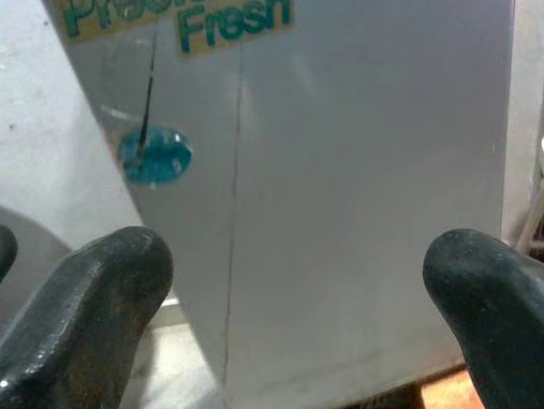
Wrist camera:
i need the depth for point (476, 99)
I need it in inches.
20.4 in.
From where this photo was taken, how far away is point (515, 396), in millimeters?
70 mm.
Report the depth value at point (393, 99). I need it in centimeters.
49.5 cm.
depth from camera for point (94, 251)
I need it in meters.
0.078 m.
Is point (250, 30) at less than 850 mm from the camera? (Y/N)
Y.
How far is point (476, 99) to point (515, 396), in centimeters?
51.4 cm.
